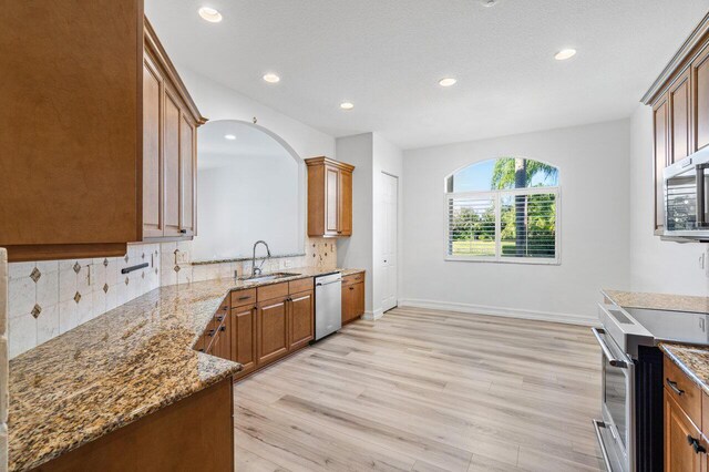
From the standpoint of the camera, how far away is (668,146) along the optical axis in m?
2.26

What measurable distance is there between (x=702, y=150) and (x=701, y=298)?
1489 mm

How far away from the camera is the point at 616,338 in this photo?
1.72 meters

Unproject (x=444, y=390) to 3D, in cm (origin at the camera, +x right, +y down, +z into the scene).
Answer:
(79, 135, 291)

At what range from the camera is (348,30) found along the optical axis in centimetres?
261

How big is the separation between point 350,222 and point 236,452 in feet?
12.2

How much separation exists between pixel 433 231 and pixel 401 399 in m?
3.76

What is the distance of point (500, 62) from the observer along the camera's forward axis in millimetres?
3076

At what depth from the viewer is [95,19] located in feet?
3.38

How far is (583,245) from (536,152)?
1.58m

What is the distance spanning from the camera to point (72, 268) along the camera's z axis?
1.74 m

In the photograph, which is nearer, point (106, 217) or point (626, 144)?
point (106, 217)

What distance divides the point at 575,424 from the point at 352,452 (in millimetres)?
1621

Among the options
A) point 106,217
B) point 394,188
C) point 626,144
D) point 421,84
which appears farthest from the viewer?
point 394,188

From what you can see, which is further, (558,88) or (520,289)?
(520,289)

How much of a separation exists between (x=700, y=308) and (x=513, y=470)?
5.27 ft

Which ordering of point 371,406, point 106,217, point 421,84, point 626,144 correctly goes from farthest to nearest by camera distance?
point 626,144 → point 421,84 → point 371,406 → point 106,217

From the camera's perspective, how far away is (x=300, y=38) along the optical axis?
271cm

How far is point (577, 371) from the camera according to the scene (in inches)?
129

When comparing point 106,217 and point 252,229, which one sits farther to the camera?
point 252,229

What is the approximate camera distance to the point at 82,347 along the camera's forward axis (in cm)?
147

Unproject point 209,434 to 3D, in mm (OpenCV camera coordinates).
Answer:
(-521, 717, 1195)

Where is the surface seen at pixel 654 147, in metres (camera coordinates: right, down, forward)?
(2.36, -0.69, 2.61)
